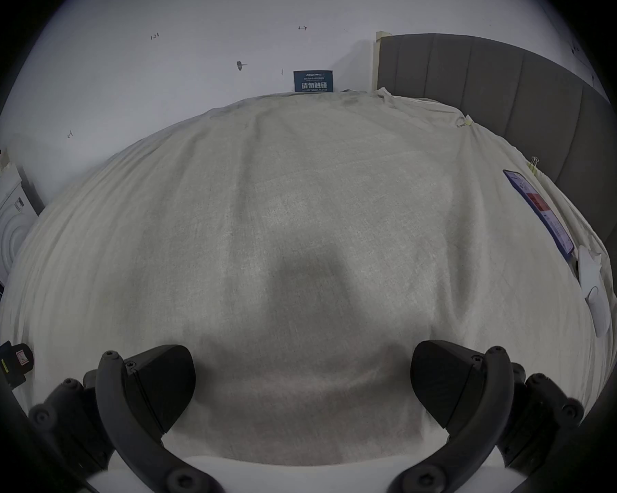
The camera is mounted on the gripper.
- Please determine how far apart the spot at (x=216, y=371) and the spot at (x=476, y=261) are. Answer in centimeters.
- approx. 16.5 centimetres
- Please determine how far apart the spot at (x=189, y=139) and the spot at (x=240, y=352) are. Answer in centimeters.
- approx. 38.1 centimetres
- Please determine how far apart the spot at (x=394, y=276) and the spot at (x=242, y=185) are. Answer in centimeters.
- approx. 13.7 centimetres
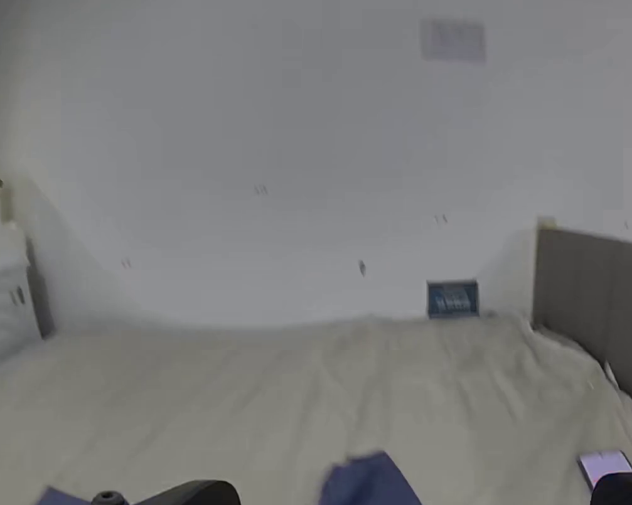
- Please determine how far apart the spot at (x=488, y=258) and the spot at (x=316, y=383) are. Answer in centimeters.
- approx. 74.8 centimetres
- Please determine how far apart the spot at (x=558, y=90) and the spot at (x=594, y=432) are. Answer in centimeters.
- approx. 115.9 centimetres
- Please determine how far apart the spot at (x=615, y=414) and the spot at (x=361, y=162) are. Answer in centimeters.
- approx. 102.1 centimetres
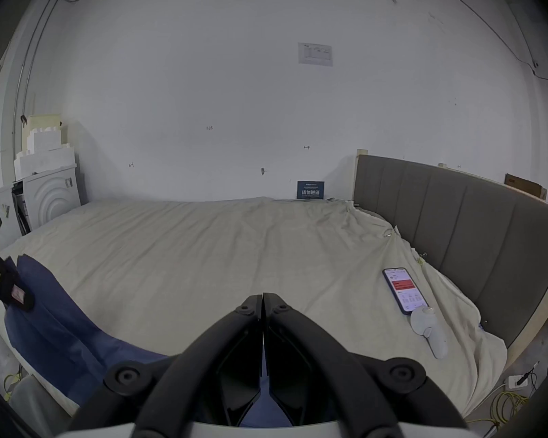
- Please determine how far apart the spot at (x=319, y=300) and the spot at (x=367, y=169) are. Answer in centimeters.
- approx. 81.1 centimetres
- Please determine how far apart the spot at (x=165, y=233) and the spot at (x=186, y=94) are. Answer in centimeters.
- approx. 91.6 centimetres
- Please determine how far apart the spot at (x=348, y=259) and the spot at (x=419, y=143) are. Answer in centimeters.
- approx. 123.7 centimetres
